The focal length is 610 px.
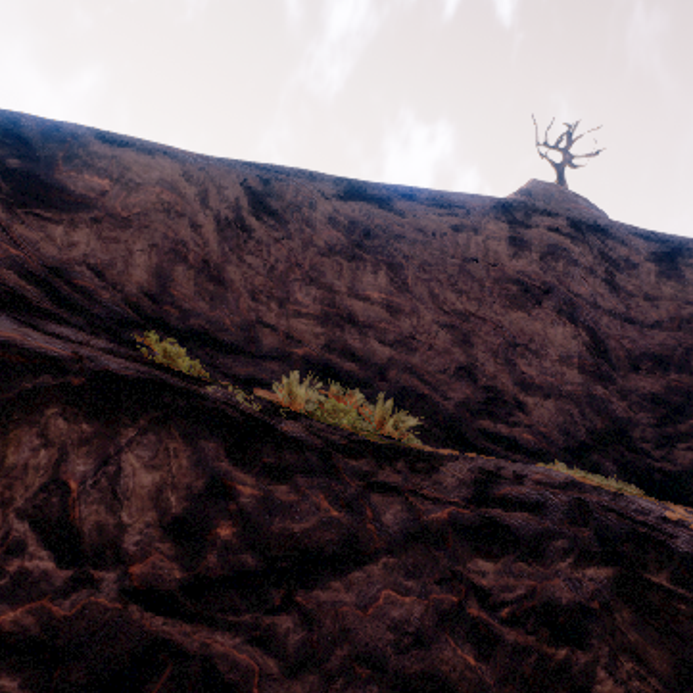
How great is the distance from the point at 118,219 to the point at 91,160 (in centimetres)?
84

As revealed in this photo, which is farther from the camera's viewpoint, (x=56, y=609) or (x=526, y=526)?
(x=526, y=526)

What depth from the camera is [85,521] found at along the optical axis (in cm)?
324

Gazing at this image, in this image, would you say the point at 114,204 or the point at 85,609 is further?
the point at 114,204

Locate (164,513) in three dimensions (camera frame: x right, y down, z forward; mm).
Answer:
(-1020, 955, 3463)

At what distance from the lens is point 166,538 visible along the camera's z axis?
3.35 meters

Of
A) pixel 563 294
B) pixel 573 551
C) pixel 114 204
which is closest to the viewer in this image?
pixel 573 551

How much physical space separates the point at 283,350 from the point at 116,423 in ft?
12.0

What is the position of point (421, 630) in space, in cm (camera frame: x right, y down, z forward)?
(43, 162, 329)

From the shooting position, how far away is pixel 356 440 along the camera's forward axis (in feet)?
16.3

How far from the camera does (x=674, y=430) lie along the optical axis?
8.66 metres

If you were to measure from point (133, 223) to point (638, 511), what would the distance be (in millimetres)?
6285

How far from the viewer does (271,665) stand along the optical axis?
2.89m

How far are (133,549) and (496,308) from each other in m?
7.32

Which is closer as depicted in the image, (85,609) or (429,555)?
(85,609)

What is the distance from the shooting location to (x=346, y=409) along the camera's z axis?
6.05 m

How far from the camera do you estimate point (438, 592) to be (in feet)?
11.7

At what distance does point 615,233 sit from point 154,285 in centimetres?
900

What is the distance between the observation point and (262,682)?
280cm

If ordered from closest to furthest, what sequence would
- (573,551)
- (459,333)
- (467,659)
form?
(467,659) → (573,551) → (459,333)

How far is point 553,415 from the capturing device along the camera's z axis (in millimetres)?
8114

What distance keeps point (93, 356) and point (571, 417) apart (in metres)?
6.26

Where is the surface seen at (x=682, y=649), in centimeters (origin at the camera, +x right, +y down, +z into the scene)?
(212, 191, 352)
